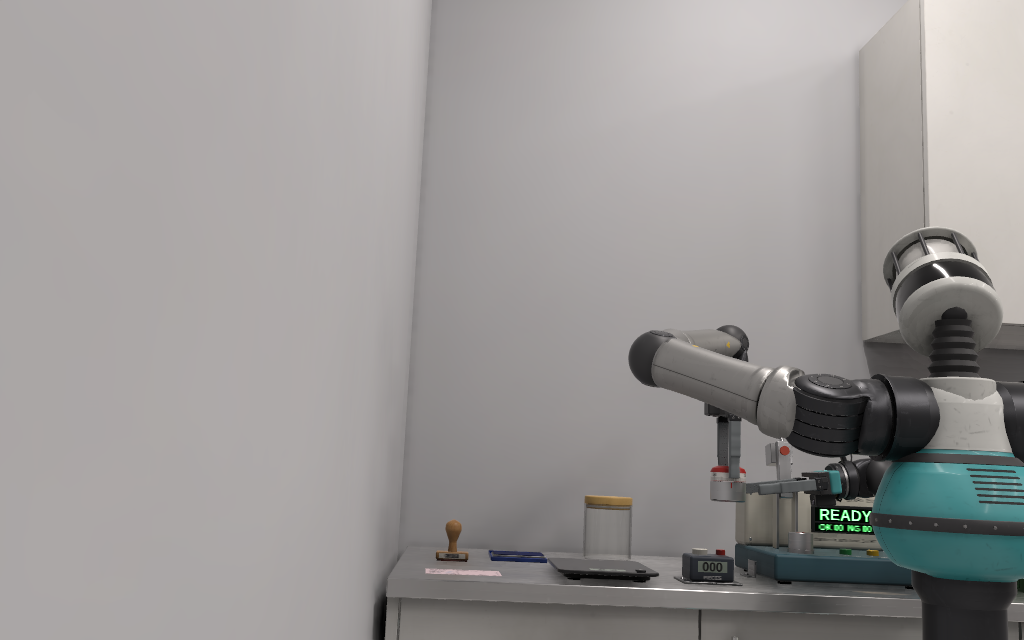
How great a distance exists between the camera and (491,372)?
2.19m

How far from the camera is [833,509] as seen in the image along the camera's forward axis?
73.05 inches

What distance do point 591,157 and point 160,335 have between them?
1964 mm

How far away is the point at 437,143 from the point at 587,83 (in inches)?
15.39

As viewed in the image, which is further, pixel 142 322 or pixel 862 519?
pixel 862 519

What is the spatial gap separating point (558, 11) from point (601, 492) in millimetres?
1154

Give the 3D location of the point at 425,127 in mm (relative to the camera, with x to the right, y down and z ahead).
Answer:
(-204, -455, 2265)

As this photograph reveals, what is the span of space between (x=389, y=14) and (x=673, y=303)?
1.17 metres

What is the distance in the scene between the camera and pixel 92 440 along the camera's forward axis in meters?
0.32

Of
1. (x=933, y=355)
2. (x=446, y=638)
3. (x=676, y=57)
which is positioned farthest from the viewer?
(x=676, y=57)

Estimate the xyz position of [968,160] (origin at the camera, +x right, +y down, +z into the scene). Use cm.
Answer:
(94.0, -32.9, 197.4)

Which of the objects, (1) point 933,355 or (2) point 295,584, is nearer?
(2) point 295,584

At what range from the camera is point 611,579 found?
1.58 meters

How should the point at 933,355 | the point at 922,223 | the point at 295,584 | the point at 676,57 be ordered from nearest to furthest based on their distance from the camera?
the point at 295,584 < the point at 933,355 < the point at 922,223 < the point at 676,57

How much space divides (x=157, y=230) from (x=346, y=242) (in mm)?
575

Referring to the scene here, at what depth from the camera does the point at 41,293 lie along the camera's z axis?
0.27 m

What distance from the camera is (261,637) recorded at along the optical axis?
62.0 centimetres

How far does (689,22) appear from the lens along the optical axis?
2343 millimetres

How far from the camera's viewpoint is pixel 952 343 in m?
1.31

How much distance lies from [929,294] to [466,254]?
3.734 feet

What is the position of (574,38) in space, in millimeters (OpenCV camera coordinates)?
(151, -681, 2320)

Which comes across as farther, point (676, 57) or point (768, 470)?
point (676, 57)

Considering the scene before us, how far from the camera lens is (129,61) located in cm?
33.1
